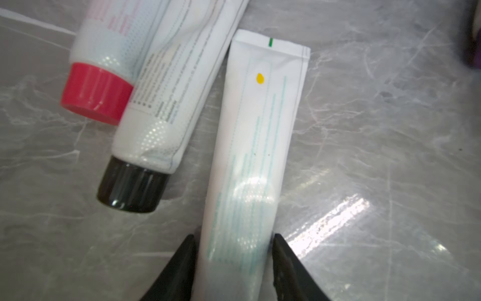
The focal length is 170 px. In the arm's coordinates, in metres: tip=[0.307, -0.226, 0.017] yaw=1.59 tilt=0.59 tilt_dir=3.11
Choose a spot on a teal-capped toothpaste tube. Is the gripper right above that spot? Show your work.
Teal-capped toothpaste tube: pixel (247, 156)
Going straight down, the gripper lands at: (236, 243)
Error right in the picture ≈ 0.005 m
Error up in the picture ≈ 0.046 m
Picture right, in the arm's axes = (cos(yaw), sin(yaw)) = (cos(1.59), sin(1.59)) = (-0.019, 1.000)
Picture up, in the arm's axes = (-sin(yaw), cos(yaw)) = (-1.000, -0.019)
Move = error right · picture right + error up · picture up = 0.005 · (-0.019, 1.000) + 0.046 · (-1.000, -0.019) = (-0.046, 0.004) m
New position = tip + move = (0.307, -0.226) + (-0.046, 0.004) = (0.261, -0.222) m
Length of the move = √((-0.046)² + 0.004²) = 0.046 m
Lined up (within 0.02 m)? 0.046 ≥ 0.02, so no
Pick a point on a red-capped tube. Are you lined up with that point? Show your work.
Red-capped tube: pixel (112, 34)
Going straight down, the gripper lands at: (236, 243)
Error right in the picture ≈ -0.060 m
Error up in the picture ≈ 0.099 m
Picture right, in the arm's axes = (cos(yaw), sin(yaw)) = (cos(1.59), sin(1.59)) = (-0.019, 1.000)
Picture up, in the arm's axes = (-sin(yaw), cos(yaw)) = (-1.000, -0.019)
Move = error right · picture right + error up · picture up = -0.060 · (-0.019, 1.000) + 0.099 · (-1.000, -0.019) = (-0.098, -0.062) m
New position = tip + move = (0.307, -0.226) + (-0.098, -0.062) = (0.209, -0.288) m
Length of the move = √((-0.098)² + (-0.062)²) = 0.116 m
Lined up (within 0.02 m)? 0.116 ≥ 0.02, so no
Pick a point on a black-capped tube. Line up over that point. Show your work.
Black-capped tube: pixel (160, 90)
Going straight down, the gripper lands at: (236, 243)
Error right in the picture ≈ -0.037 m
Error up in the picture ≈ 0.074 m
Picture right, in the arm's axes = (cos(yaw), sin(yaw)) = (cos(1.59), sin(1.59)) = (-0.019, 1.000)
Picture up, in the arm's axes = (-sin(yaw), cos(yaw)) = (-1.000, -0.019)
Move = error right · picture right + error up · picture up = -0.037 · (-0.019, 1.000) + 0.074 · (-1.000, -0.019) = (-0.073, -0.038) m
New position = tip + move = (0.307, -0.226) + (-0.073, -0.038) = (0.234, -0.264) m
Length of the move = √((-0.073)² + (-0.038)²) = 0.082 m
Lined up already (within 0.02 m)? 0.082 ≥ 0.02, so no
